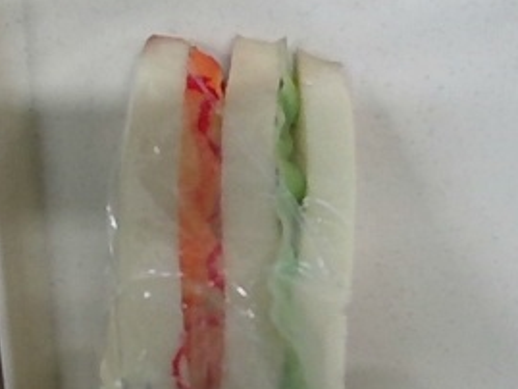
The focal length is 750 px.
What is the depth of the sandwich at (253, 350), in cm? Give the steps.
Actual size ≈ 4.8 cm
Edges: (105, 344), (344, 355)
Size in pixels = √((344 - 105)² + (355 - 344)²) = 239 px
Depth = focal length · actual size / size in pixels = 750 · 4.8 / 239 = 15.1 cm
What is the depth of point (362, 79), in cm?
18.0
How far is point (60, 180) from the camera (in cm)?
19.4
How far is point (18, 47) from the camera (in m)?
0.19
